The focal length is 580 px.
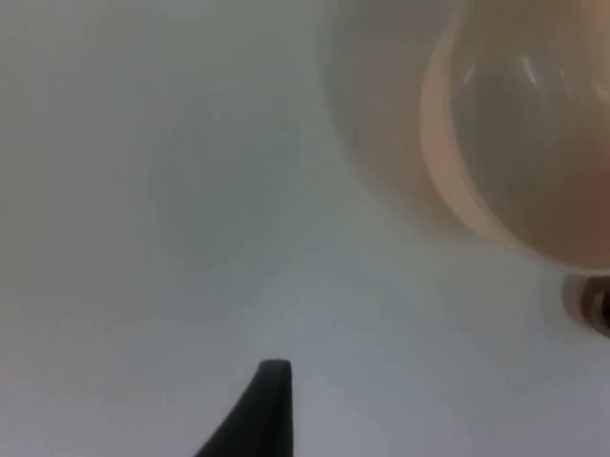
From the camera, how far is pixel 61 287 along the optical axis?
249 mm

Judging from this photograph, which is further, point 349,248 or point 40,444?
point 349,248

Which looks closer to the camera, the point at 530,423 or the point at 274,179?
the point at 274,179

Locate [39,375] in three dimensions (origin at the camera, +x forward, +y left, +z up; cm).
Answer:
(24.4, 11.1, -5.7)

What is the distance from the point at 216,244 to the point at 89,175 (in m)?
0.062

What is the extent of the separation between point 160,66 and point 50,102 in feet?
0.163

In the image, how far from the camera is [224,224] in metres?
0.272

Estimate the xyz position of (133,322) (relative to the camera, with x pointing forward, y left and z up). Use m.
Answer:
(0.257, 0.077, -0.037)

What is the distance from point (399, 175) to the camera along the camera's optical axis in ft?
0.994

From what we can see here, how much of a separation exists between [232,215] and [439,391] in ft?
0.461

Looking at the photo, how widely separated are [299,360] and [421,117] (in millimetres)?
135

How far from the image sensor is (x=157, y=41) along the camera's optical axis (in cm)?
26.8

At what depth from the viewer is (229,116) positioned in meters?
0.276

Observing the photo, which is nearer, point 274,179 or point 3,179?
point 3,179

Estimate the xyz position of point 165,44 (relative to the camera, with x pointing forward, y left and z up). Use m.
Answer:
(0.269, 0.065, 0.089)

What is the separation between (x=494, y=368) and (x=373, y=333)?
0.074m

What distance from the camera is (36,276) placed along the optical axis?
0.246 metres

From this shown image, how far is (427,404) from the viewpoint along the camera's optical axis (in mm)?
301

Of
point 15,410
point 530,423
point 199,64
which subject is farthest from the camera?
point 530,423

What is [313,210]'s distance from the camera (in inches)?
11.29

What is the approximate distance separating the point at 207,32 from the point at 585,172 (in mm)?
210

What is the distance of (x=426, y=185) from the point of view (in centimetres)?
30.8

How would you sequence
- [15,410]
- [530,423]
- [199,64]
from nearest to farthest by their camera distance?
[15,410], [199,64], [530,423]
